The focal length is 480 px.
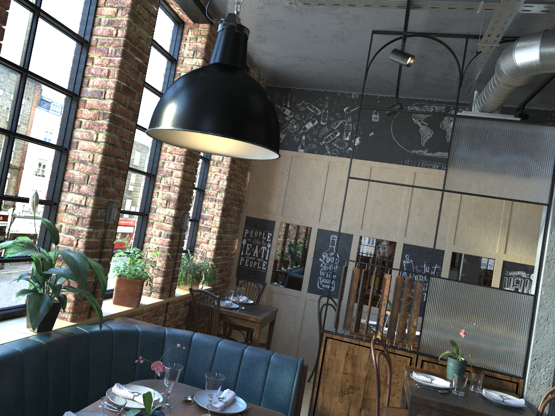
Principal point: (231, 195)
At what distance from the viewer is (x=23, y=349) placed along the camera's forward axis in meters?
2.26

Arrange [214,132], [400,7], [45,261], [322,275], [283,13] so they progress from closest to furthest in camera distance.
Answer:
[214,132], [45,261], [400,7], [283,13], [322,275]

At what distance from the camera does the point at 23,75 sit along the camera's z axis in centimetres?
256

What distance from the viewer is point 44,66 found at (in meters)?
2.71

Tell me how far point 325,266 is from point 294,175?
1.15m

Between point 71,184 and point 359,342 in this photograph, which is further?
point 359,342

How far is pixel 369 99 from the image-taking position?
18.6ft

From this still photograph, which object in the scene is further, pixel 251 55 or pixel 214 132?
pixel 251 55

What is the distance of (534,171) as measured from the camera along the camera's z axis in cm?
353

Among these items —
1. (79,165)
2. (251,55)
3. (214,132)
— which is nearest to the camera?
(214,132)

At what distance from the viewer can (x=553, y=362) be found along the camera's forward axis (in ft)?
10.9

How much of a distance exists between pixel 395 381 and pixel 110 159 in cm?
269

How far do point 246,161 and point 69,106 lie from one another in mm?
3057

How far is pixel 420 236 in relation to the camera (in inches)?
210

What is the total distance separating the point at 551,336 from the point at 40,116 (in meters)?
3.69

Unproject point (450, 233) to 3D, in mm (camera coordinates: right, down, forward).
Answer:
(2393, 412, 5242)

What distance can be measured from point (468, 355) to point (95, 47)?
340cm

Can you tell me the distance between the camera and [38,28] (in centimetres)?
263

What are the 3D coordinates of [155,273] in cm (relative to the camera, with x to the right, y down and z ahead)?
(-64, 66, 404)

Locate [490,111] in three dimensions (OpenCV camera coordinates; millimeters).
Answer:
(2315, -753, 4287)

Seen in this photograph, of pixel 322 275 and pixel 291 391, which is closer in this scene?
pixel 291 391

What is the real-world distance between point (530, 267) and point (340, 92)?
9.20ft

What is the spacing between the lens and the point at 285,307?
18.7 feet
